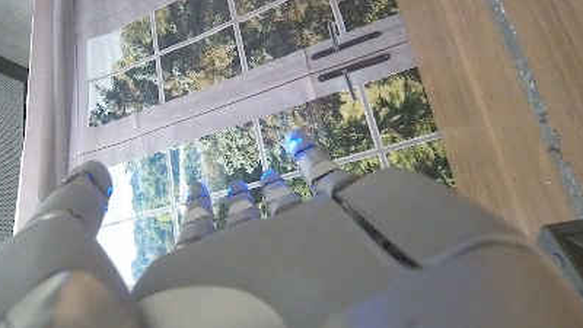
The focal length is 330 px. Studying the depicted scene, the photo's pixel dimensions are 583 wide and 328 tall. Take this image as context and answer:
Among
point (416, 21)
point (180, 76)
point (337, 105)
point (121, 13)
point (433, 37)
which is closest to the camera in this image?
point (433, 37)

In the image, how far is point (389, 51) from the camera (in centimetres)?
60.5

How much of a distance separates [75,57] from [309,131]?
624mm

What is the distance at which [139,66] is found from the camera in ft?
2.279

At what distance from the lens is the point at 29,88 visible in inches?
27.55

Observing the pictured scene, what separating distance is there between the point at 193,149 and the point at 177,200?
0.321 feet

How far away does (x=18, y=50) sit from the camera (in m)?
1.223

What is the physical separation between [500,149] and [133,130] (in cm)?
62.4

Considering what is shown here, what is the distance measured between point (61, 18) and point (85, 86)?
0.716 feet

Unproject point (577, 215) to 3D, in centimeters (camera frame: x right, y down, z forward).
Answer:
(21.2, 3.4, 29.9)

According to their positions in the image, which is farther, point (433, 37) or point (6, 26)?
point (6, 26)

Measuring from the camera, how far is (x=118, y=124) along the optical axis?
672 mm

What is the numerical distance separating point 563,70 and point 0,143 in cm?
166.9

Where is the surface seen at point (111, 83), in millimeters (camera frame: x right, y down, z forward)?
(-426, -174, 698)

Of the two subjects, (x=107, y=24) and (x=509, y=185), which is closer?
(x=509, y=185)

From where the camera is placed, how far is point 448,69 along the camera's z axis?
0.468 metres

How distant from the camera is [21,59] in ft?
4.187

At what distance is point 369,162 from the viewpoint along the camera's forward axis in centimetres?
58.0

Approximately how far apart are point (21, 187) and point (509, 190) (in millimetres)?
873

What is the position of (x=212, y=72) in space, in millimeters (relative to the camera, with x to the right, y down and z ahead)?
(-169, -178, 659)

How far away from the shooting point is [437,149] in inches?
22.42

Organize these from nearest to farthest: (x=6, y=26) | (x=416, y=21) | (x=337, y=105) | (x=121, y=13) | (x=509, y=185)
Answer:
(x=509, y=185) < (x=416, y=21) < (x=337, y=105) < (x=121, y=13) < (x=6, y=26)

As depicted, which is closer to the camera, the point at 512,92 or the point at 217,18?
the point at 512,92
